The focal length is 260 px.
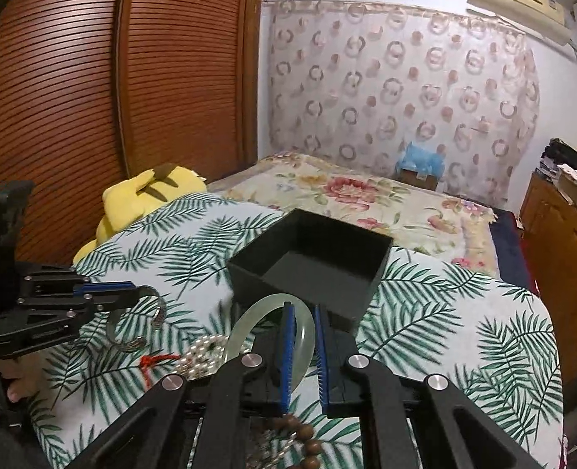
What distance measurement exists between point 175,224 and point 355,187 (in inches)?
39.91

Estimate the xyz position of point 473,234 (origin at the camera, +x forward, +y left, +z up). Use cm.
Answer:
(90.8, -80.4, 1.3)

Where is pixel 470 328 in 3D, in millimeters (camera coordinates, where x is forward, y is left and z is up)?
(215, -199, -101)

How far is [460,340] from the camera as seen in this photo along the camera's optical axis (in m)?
0.20

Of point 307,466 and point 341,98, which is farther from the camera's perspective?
point 341,98

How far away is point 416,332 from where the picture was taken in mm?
222

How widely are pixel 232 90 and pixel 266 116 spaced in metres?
1.11

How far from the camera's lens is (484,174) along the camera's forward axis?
1.54 meters

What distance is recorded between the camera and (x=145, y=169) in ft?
2.92

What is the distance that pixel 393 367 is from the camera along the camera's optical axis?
0.19 m

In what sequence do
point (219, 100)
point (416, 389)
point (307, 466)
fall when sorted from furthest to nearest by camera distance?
point (219, 100)
point (307, 466)
point (416, 389)

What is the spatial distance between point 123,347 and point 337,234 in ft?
0.89

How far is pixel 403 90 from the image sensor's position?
5.305ft

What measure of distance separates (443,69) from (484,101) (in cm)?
39.4

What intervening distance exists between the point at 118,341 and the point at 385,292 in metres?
0.30

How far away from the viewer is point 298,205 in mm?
1055

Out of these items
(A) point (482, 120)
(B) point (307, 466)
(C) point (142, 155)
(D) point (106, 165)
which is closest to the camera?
(B) point (307, 466)

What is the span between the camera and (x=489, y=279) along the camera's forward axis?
0.883 ft

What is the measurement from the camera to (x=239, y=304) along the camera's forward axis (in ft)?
0.86

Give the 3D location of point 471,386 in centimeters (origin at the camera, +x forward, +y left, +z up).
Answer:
(15.9, -16.7, -13.9)

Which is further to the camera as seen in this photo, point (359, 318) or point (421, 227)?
point (421, 227)

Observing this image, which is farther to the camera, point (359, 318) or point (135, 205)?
point (135, 205)

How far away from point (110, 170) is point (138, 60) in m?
0.43
